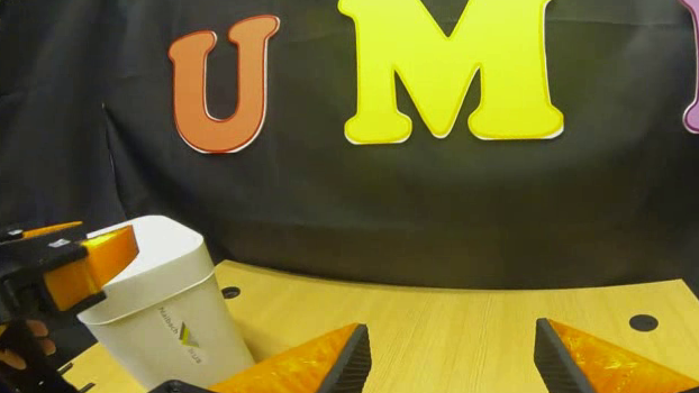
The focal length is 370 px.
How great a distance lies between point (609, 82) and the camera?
1.347ft

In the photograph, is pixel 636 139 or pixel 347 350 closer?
pixel 347 350

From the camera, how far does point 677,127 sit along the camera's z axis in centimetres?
37.9

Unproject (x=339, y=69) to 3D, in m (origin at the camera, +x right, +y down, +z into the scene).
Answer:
(-0.026, -0.246, 0.586)

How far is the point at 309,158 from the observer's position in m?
0.671

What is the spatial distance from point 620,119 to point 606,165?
0.090 m

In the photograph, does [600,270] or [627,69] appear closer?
[627,69]

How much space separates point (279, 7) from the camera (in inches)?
23.64

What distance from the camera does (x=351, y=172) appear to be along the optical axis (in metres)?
0.645

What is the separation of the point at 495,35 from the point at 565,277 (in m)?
0.517

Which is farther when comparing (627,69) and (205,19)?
(205,19)

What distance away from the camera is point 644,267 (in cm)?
49.4

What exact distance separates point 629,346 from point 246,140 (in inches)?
32.54

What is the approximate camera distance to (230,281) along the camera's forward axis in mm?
828

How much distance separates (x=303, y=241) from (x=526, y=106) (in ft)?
1.729

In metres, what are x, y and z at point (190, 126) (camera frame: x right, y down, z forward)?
(-0.393, -0.174, 0.786)

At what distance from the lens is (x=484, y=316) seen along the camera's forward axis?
582mm
